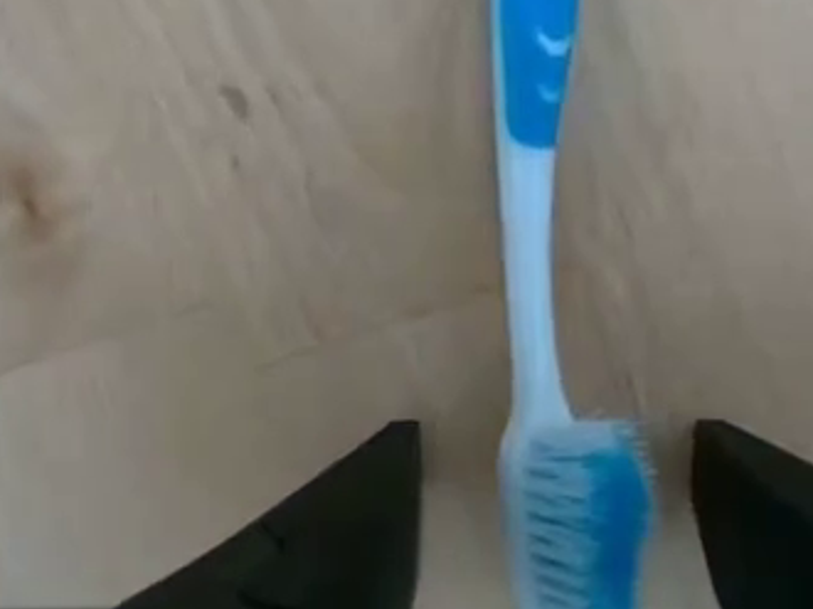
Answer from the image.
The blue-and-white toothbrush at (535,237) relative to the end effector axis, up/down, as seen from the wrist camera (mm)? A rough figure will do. 31 mm up
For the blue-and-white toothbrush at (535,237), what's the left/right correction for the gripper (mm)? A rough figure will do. 4 mm left
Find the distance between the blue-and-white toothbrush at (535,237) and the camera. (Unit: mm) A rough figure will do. approx. 93 mm
